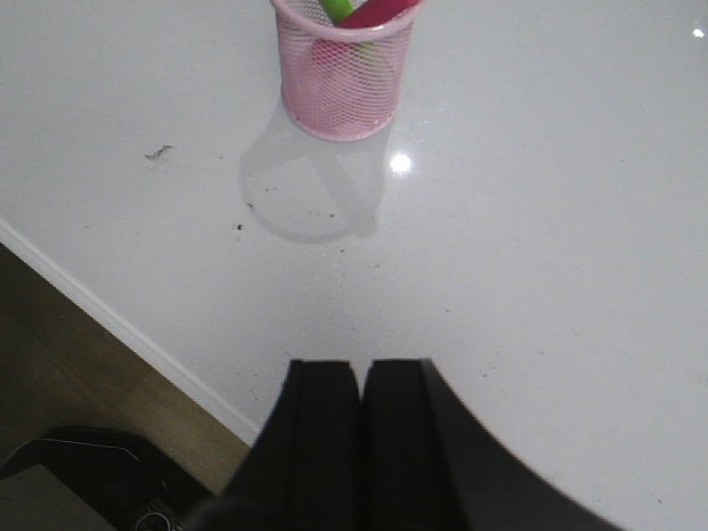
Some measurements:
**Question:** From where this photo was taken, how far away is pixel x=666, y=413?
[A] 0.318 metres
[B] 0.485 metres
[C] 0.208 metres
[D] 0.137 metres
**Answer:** A

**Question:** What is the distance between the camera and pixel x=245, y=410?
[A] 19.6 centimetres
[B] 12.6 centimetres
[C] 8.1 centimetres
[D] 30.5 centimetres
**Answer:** D

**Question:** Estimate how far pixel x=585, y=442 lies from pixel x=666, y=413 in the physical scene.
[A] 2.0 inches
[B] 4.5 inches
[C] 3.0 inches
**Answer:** A

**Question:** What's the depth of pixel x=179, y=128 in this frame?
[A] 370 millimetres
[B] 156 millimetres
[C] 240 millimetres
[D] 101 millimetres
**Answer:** A

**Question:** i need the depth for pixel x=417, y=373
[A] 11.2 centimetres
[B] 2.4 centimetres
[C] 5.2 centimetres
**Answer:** A

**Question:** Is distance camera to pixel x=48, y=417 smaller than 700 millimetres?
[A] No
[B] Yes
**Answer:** A

